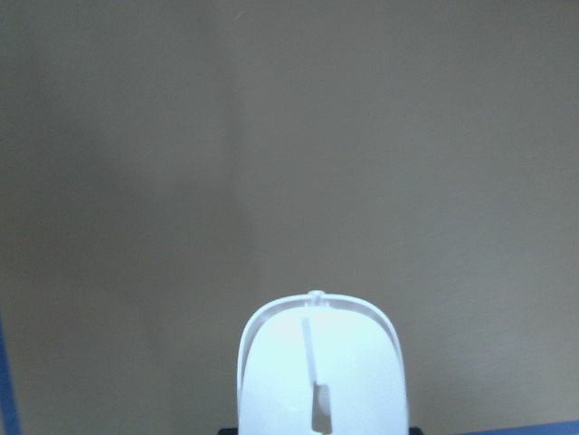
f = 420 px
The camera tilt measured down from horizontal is 81°.
